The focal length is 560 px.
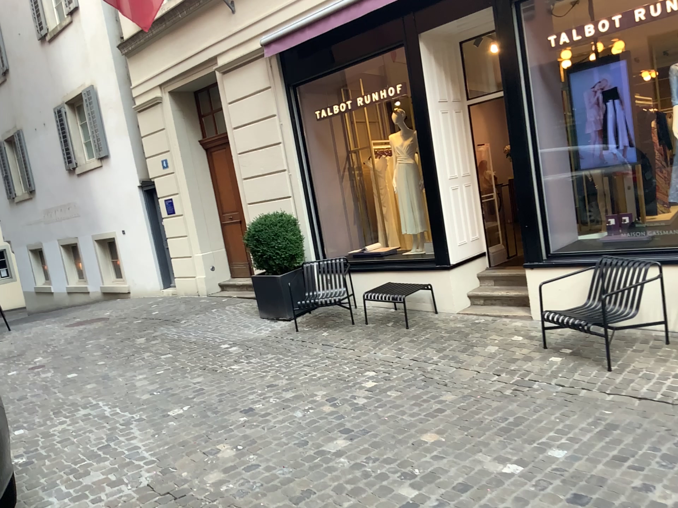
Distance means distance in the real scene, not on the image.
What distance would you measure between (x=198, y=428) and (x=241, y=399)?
0.59m

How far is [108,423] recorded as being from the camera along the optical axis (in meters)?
4.40

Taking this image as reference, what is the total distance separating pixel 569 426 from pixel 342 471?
1490mm

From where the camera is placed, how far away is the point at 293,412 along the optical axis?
4227 mm

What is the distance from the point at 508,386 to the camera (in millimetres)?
4336

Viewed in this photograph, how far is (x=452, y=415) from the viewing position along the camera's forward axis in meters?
3.89

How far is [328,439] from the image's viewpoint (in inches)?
145

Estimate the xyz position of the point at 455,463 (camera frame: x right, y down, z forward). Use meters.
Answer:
(0.70, 1.19, 3.20)

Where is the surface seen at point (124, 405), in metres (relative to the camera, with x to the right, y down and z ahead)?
(-1.80, 1.30, 4.86)

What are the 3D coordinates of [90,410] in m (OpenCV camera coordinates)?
(-2.07, 1.33, 4.79)

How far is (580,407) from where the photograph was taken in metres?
3.83

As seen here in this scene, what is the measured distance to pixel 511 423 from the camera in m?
3.67

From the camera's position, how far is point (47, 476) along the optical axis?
352 cm

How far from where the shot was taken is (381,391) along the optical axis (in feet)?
14.8
